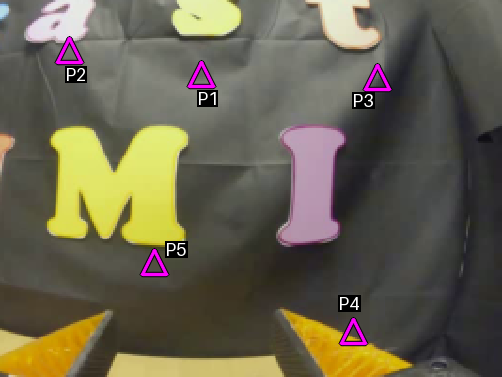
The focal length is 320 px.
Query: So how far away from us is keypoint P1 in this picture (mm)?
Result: ~668 mm
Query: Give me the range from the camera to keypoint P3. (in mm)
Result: ~703 mm
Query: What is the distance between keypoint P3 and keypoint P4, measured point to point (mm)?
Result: ~709 mm
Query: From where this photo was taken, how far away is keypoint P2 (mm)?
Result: ~616 mm
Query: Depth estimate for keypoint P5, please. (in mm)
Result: ~616 mm
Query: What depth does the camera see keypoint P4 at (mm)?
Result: ~667 mm
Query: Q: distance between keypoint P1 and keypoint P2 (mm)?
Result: ~357 mm
